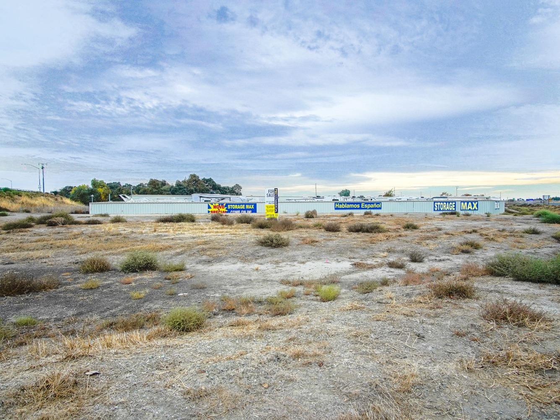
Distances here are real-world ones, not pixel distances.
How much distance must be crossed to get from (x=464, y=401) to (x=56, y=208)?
63.7 meters

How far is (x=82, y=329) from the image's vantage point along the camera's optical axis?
676 cm

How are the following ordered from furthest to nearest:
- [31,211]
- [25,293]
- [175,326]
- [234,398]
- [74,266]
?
[31,211] → [74,266] → [25,293] → [175,326] → [234,398]

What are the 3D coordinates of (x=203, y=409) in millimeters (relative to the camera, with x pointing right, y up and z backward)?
(-877, -2277, -3748)

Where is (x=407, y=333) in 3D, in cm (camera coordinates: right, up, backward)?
(224, -218, -588)

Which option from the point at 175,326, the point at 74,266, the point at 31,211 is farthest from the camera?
the point at 31,211

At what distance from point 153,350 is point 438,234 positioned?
22755 mm

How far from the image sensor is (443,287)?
326 inches

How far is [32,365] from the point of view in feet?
15.7

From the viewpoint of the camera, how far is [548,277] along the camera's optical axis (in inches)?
379

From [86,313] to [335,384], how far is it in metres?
7.01

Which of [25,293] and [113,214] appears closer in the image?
[25,293]

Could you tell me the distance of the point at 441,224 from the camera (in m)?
33.7

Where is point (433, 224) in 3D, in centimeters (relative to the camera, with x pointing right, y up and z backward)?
(1511, -145, -3286)

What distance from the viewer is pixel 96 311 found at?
28.0 ft

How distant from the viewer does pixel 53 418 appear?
350 cm

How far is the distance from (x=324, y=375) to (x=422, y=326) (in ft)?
8.65

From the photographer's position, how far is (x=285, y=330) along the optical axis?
20.8 ft

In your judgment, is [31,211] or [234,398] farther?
[31,211]

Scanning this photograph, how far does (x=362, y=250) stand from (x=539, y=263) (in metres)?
9.03

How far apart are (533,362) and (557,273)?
6764 mm

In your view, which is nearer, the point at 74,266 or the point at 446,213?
the point at 74,266

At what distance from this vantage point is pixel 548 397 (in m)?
3.80
